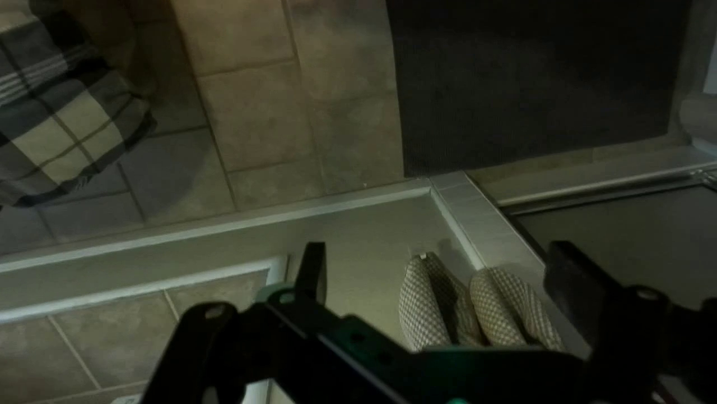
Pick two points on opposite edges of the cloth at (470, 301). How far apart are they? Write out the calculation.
Real size ≈ 21.3 cm
Opposite edges: (399, 301), (540, 301)
Size in pixels = 540 − 399 = 141 px
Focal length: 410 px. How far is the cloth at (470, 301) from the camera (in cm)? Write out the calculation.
Depth = focal length × real size / size in pixels = 410 × 21.3 / 141 = 61.9 cm
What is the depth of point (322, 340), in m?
0.091
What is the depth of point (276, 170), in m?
1.313
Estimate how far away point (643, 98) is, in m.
1.316
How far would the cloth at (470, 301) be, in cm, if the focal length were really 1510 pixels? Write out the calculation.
Depth = focal length × real size / size in pixels = 1510 × 21.3 / 141 = 228.1 cm
